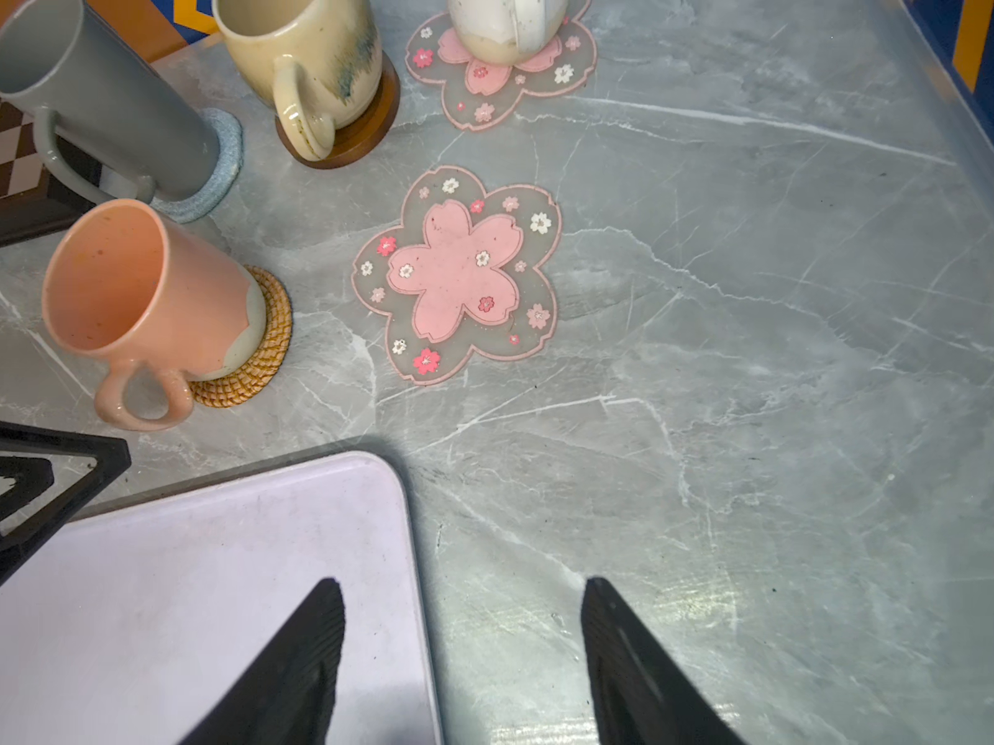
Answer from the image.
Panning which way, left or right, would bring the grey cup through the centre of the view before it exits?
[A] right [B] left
B
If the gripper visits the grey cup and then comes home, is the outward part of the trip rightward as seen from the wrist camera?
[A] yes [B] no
B
